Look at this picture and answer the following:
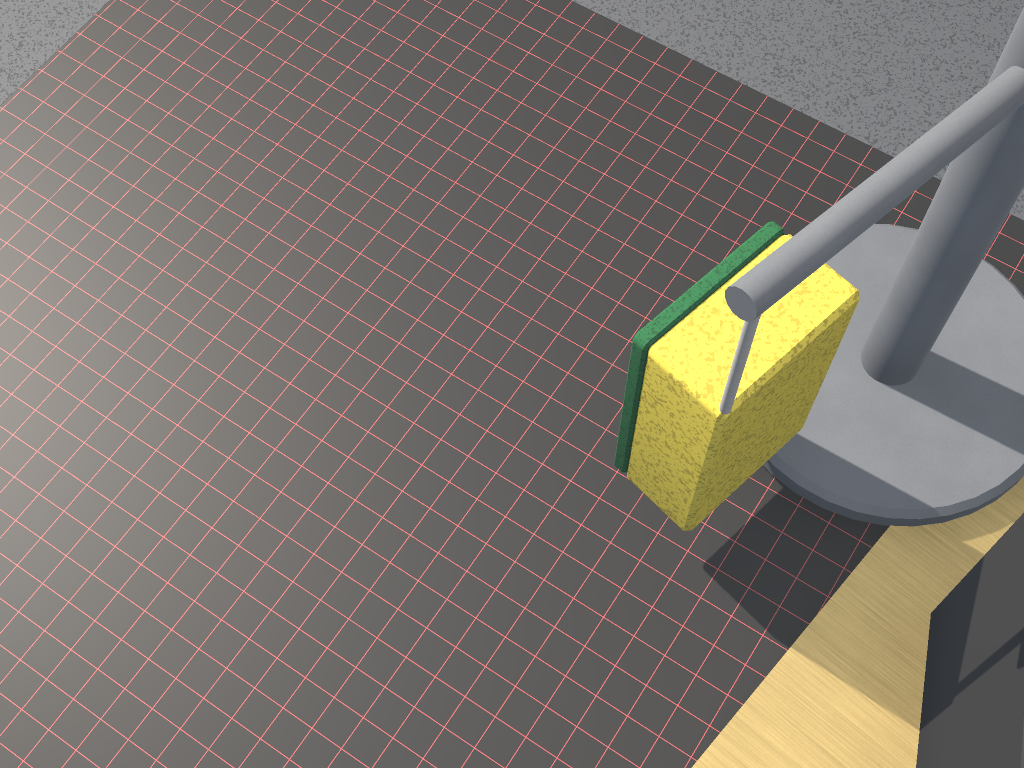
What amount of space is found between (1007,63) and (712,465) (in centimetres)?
15.0

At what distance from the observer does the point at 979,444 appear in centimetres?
52.4

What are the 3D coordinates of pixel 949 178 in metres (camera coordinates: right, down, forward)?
(0.143, -0.067, 0.427)

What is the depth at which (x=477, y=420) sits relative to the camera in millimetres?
549

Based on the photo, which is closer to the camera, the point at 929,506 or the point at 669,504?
the point at 669,504

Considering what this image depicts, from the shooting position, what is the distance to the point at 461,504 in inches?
20.95

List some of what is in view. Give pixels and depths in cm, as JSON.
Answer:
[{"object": "sponge", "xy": [692, 376], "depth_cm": 39.7}]

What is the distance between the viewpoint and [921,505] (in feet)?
1.680

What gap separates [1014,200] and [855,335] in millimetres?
131

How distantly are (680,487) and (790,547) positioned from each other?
3.62 inches

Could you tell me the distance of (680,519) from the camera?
47.3 cm

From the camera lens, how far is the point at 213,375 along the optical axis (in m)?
0.561

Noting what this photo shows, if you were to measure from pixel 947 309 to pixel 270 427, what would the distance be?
0.275 meters

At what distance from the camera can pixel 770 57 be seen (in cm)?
165.5

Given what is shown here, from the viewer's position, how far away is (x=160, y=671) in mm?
503

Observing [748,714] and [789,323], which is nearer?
[789,323]

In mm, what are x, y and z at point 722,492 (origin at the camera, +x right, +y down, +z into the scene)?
(76, 39, 471)

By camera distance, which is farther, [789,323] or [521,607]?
[521,607]
